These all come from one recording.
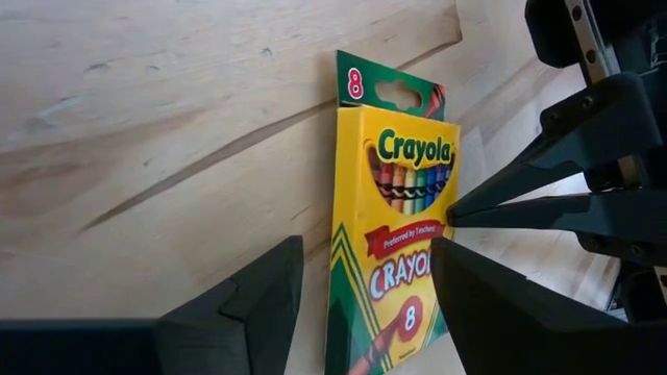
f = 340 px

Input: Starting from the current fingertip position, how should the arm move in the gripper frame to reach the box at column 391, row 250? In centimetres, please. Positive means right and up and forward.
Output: [1.0, -0.8, 1.4]
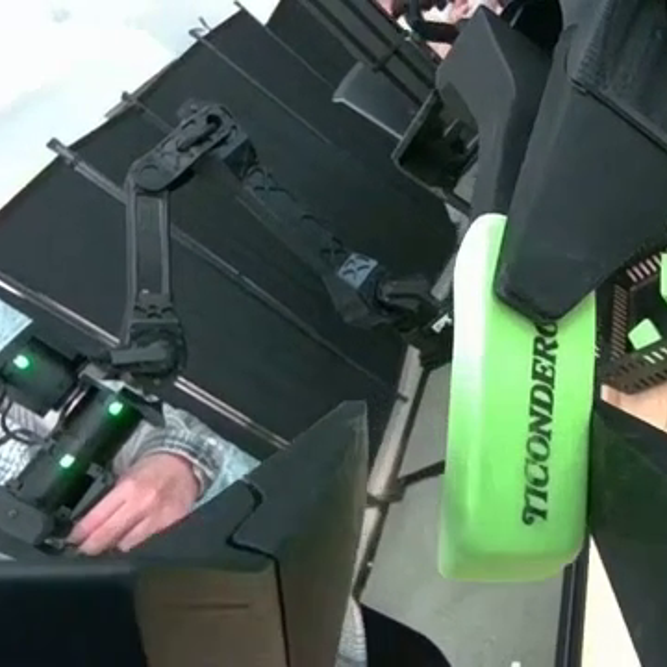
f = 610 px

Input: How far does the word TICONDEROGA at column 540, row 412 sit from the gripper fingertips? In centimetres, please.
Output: 1.9
